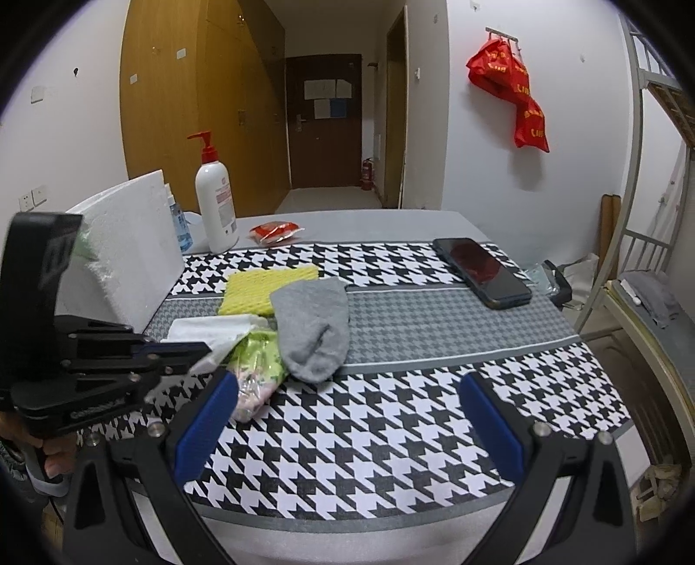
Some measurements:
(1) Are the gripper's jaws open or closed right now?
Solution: Open
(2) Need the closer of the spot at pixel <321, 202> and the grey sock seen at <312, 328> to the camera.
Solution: grey sock seen at <312, 328>
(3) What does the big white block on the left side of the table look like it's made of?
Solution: Polystyrene foam
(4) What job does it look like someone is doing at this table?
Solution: Someone seems to be using a hand-held gripper to pick up or sort the small items on the table.
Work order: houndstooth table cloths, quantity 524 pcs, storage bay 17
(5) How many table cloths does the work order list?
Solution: 524 pcs
